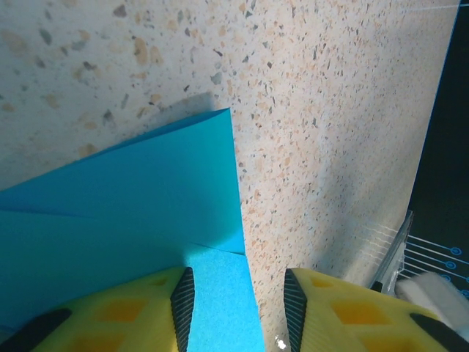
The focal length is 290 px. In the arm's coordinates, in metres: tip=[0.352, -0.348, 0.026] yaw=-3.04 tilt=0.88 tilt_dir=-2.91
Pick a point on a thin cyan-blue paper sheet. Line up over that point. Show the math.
Thin cyan-blue paper sheet: pixel (57, 258)
Going straight down, the gripper lands at: (207, 262)
Offset right in the picture ≈ -0.044 m
Offset up in the picture ≈ 0.027 m
Picture right, in the arm's axes = (cos(yaw), sin(yaw)) = (cos(-3.04), sin(-3.04)) = (-0.995, -0.101)
Picture up, in the arm's axes = (-sin(yaw), cos(yaw)) = (0.101, -0.995)
Move = offset right × picture right + offset up × picture up = -0.044 × (-0.995, -0.101) + 0.027 × (0.101, -0.995) = (0.047, -0.022) m
New position = tip + move = (0.352, -0.348) + (0.047, -0.022) = (0.399, -0.370) m
Length of the move = √(0.047² + (-0.022)²) = 0.052 m
Lined up already (within 0.02 m)? 0.052 ≥ 0.02, so no
